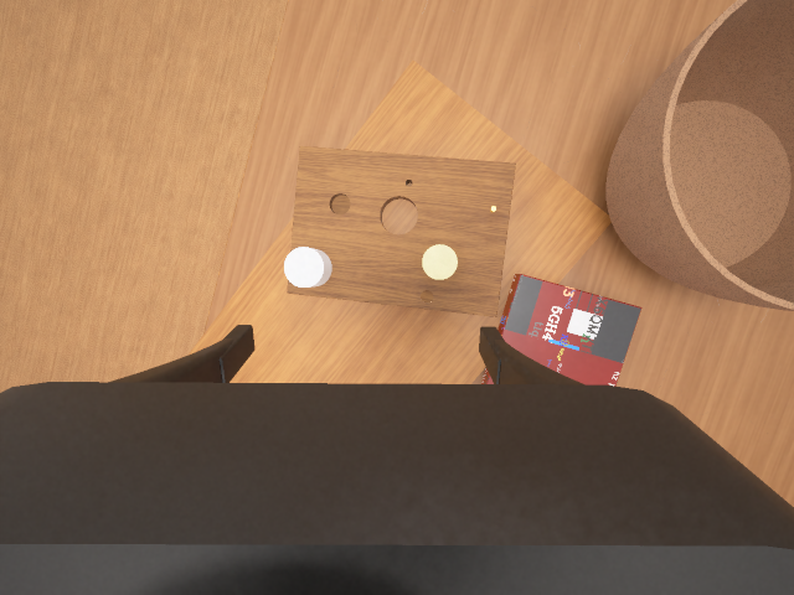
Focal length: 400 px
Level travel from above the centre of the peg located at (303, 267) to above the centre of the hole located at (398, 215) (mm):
94 mm
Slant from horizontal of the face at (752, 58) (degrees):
78 deg
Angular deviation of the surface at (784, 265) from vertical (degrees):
16 deg
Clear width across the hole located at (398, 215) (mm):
35 mm
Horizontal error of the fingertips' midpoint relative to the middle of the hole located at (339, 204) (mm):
109 mm
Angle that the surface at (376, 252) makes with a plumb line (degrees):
90 deg
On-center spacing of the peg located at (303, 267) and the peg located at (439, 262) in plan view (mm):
118 mm
